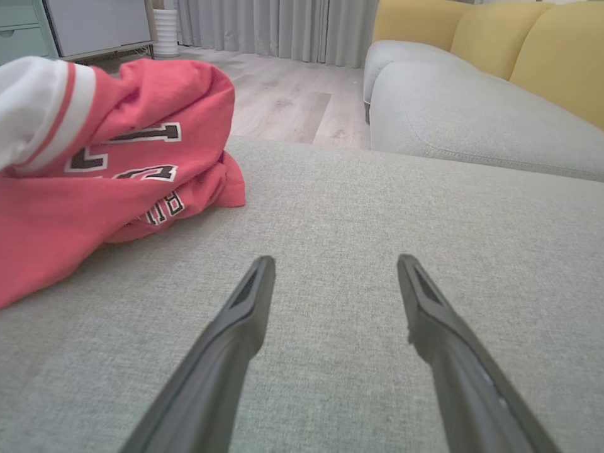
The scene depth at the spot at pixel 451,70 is 113 centimeters.
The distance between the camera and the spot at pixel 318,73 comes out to 285 centimeters.
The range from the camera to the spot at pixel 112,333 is 17 centimeters.
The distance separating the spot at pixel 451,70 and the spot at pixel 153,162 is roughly 126 centimeters.
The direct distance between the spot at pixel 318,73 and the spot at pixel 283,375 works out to 308 centimeters.
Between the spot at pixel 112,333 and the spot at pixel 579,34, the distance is 145 centimeters.
